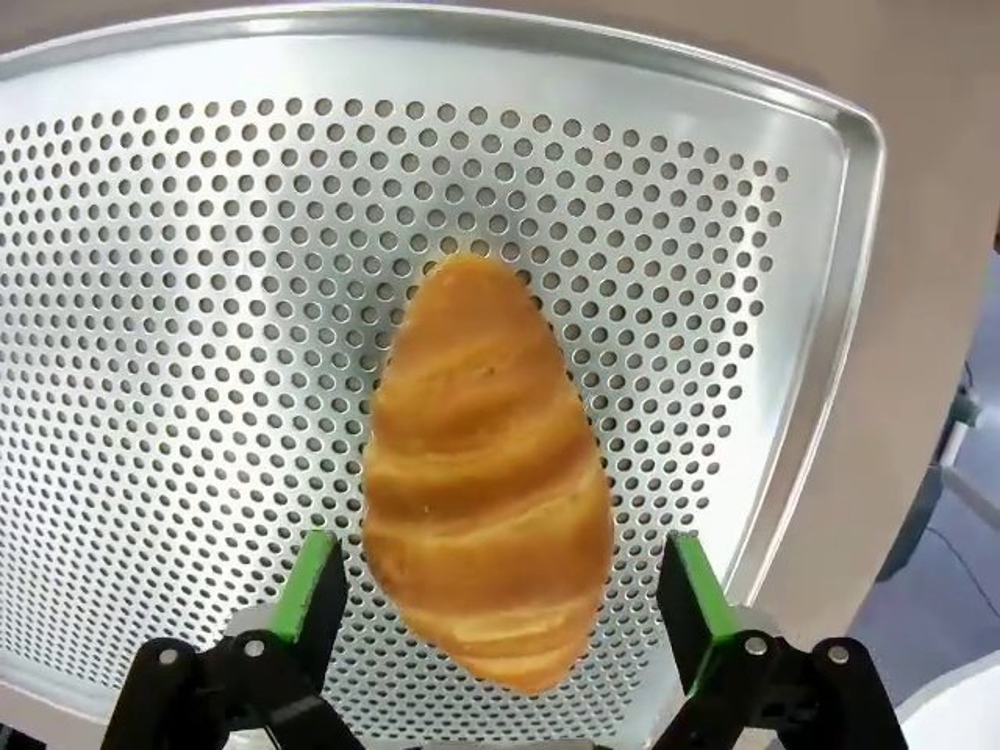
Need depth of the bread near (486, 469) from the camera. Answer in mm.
It's about 128 mm away.
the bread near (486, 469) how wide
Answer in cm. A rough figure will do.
Close to 6 cm.
